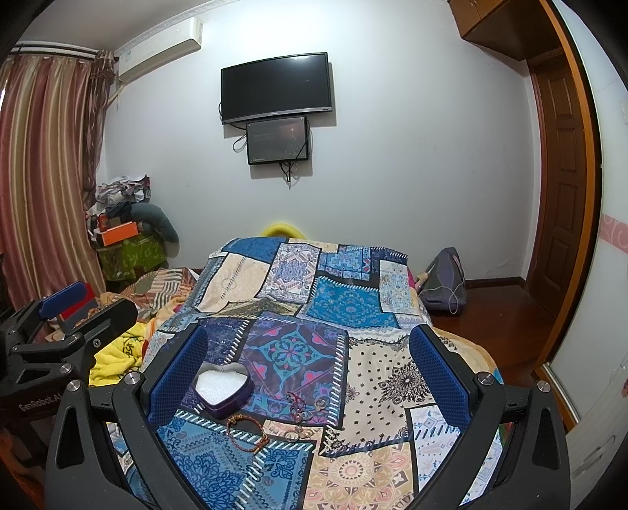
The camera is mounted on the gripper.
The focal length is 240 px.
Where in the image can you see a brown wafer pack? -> brown wafer pack not visible
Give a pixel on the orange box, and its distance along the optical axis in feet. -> x=117, y=235, 4.2 feet
